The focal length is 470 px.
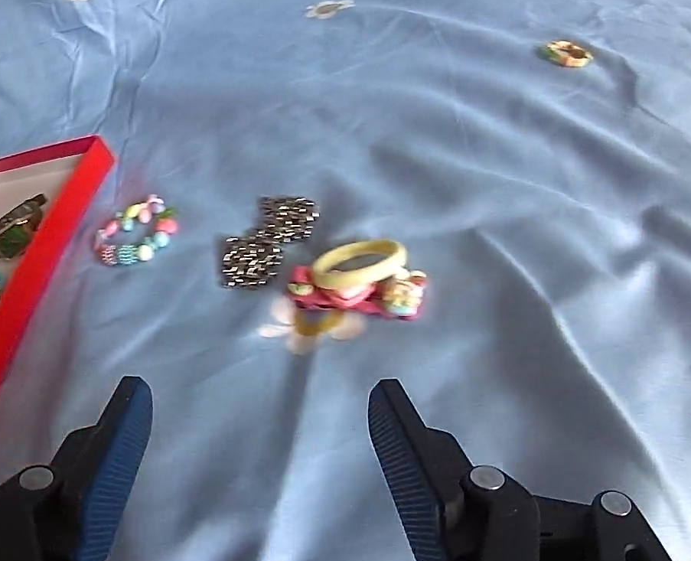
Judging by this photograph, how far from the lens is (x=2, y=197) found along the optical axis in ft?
1.166

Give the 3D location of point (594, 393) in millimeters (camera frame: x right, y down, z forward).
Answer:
(81, 36, 134)

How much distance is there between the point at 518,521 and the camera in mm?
69

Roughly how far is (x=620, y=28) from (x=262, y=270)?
1.005ft

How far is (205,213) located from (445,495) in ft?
0.754

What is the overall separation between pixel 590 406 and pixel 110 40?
57.9 cm

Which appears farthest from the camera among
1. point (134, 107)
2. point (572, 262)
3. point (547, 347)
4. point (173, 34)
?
point (173, 34)

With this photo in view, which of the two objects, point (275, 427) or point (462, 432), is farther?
point (275, 427)

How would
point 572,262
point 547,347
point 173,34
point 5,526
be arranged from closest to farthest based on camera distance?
point 5,526 → point 547,347 → point 572,262 → point 173,34

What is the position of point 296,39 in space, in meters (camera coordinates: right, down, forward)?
(-0.034, -0.199, 0.353)

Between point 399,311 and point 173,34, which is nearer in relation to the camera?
point 399,311

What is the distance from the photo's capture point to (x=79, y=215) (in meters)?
0.298

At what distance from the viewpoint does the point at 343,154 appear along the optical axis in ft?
0.844

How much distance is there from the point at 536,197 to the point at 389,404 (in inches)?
5.40

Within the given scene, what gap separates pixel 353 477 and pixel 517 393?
61 millimetres

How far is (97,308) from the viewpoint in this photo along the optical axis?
23.1 centimetres

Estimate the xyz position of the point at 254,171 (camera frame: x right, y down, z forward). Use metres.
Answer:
(-0.054, -0.067, 0.277)

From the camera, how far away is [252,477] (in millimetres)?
154

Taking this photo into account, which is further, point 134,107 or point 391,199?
point 134,107

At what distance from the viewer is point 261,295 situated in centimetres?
21.8

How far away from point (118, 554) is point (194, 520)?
3.5 cm

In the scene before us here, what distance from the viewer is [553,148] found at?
21.0 cm

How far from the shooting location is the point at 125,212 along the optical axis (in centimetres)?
28.4
